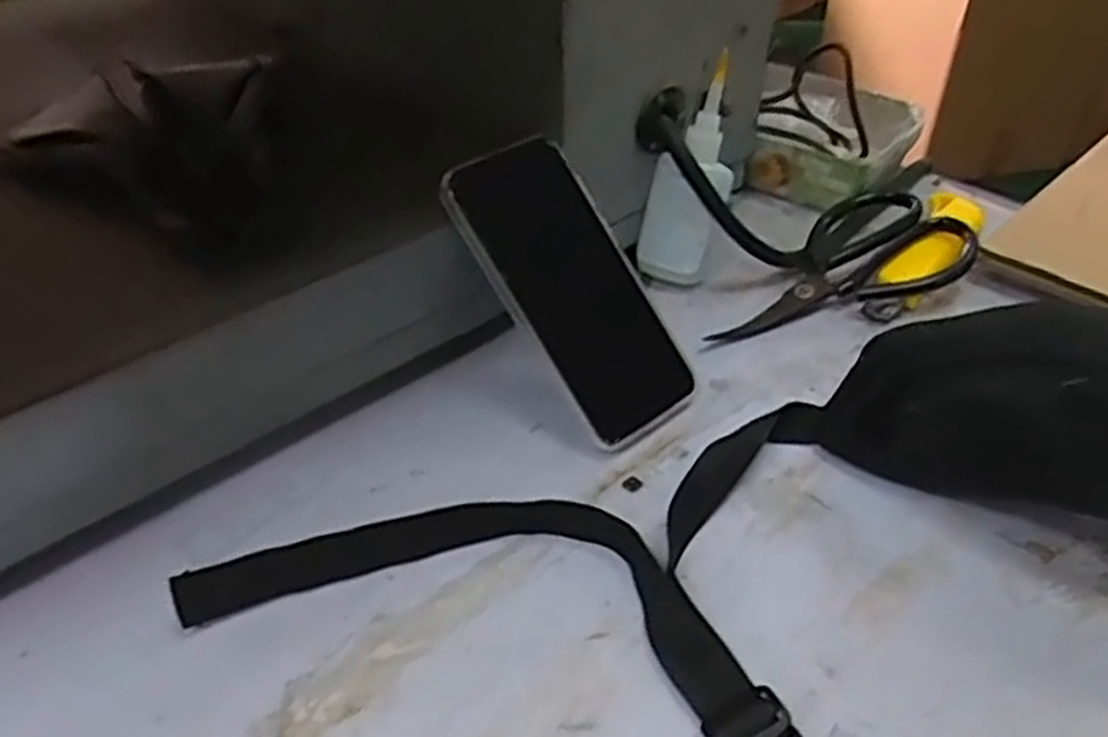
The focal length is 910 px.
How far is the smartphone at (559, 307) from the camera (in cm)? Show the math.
Edges: (487, 155), (654, 429)
Actual span across the line of sight ≈ 16.9 cm
Apparent span = √((654 - 487)² + (429 - 155)²) = 321 px
Depth = focal length × actual span / apparent span = 910 × 16.9 / 321 = 47.9 cm
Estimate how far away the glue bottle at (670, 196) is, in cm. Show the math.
Edges: (726, 51), (654, 280)
Actual span across the line of sight ≈ 14.7 cm
Apparent span = √((726 - 654)² + (280 - 51)²) = 240 px
Depth = focal length × actual span / apparent span = 910 × 14.7 / 240 = 55.7 cm
